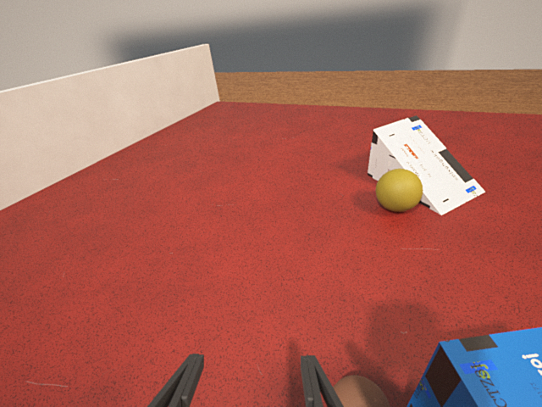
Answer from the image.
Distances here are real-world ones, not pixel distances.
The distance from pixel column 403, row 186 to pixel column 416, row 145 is 11.3 cm.
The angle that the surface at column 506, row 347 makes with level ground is 0 degrees.
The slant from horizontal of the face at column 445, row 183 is 31 degrees.
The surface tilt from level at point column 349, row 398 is 22 degrees.
